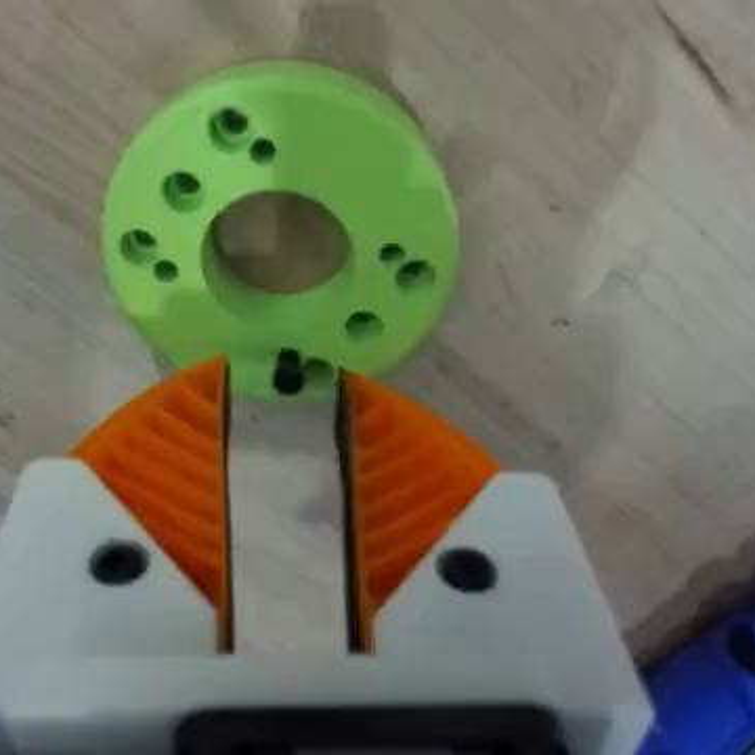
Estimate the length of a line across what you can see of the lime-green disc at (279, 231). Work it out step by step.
Actual size ≈ 8.6 cm
Opposite edges: (123, 309), (433, 155)
Apparent size = √((433 - 123)² + (309 - 155)²) = 346 px
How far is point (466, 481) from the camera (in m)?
0.165
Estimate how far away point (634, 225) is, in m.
0.197
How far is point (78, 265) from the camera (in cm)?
21.5
